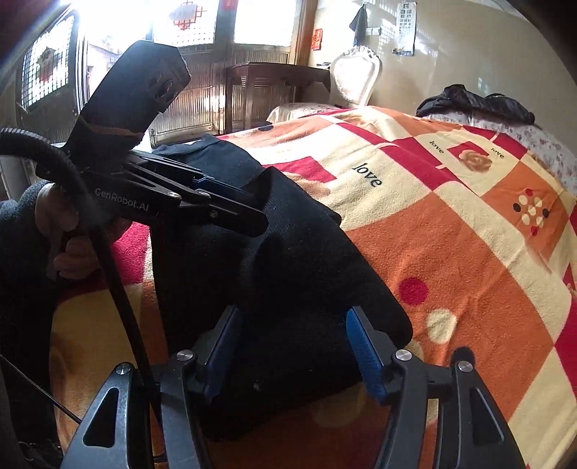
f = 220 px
**depth check: the spot at (185, 260) beyond the spot at (419, 202)?**
No.

**How far away does the spot at (289, 97) sit from the point where this was shot (meters)?**
The depth of the spot at (289, 97) is 2.146 m.

**Distance between the spot at (431, 354) and the spot at (419, 202) please
(in meters)**
The estimated distance from the spot at (419, 202) to the spot at (431, 354) is 0.178 m.

